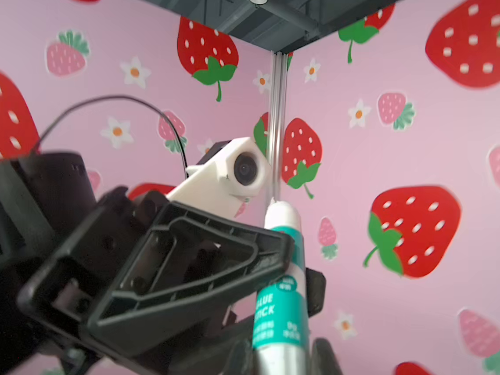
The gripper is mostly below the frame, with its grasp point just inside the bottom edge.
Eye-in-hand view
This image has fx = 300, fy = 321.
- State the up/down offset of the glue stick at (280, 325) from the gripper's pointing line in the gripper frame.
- up: 0.4 in
